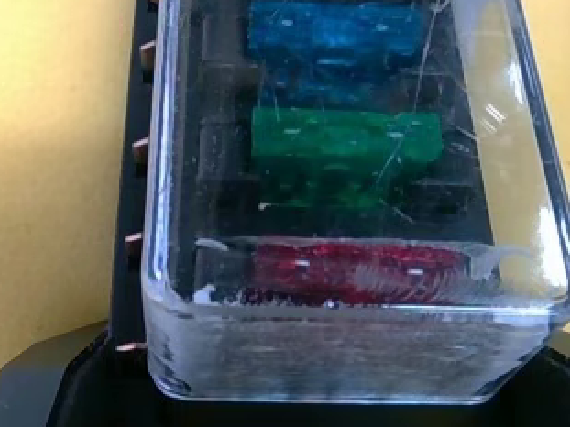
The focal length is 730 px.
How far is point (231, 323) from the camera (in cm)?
6.8
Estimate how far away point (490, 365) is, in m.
0.076
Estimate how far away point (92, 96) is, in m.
0.118
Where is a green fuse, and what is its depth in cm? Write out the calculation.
Position in the image: (316, 158)
Endpoints: (254, 155), (433, 162)
Size in pixels = sqrt((433 - 254)^2 + (162 - 155)^2) = 179 px
Physical size: about 1.9 cm
Depth = focal length * physical size / size in pixels = 730 * 1.9 / 179 = 7.7 cm
